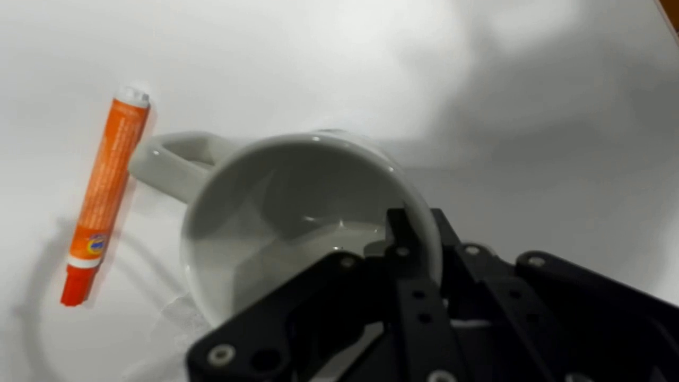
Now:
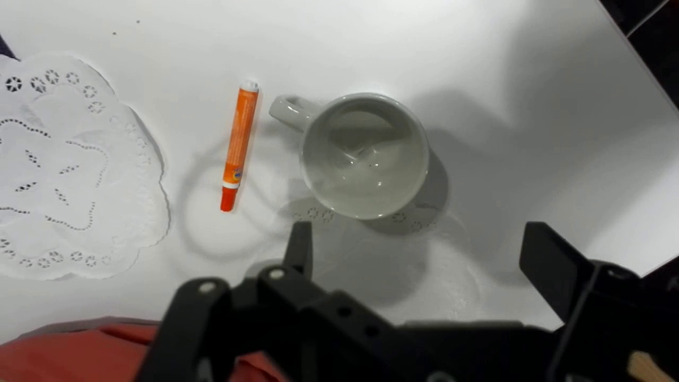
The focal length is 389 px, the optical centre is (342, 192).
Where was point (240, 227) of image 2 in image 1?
[98, 333]
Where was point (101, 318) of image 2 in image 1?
out of view
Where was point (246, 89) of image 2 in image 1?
[124, 102]
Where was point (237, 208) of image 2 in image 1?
[95, 299]
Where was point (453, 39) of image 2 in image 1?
[470, 62]
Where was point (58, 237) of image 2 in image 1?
out of view
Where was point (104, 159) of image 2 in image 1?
out of view
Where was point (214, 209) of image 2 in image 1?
[53, 303]
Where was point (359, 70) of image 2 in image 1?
[322, 92]
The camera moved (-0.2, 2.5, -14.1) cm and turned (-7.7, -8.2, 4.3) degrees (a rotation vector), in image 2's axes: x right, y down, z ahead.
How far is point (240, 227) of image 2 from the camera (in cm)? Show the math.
Same point in image 1: (98, 333)
Lens distortion: small
With the camera's turn undone = (98, 333) rotated by (7.7, 8.2, -4.3) degrees = (185, 282)
Parallax in x = 185 - 240 = -55 px
Pixels from centre = 185 - 342 = -157 px
Depth = (focal length * move right - pixels from centre * move ahead) / parallax = (389 * (-0.2) - (-157) * (-14.1)) / (-55) = (-77.8 - 2213.7) / (-55) = -2291.5 / (-55) = 41.7 cm
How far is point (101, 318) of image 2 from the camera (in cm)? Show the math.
Same point in image 1: out of view, so can't triangulate
Depth by eye: about 47.9 cm
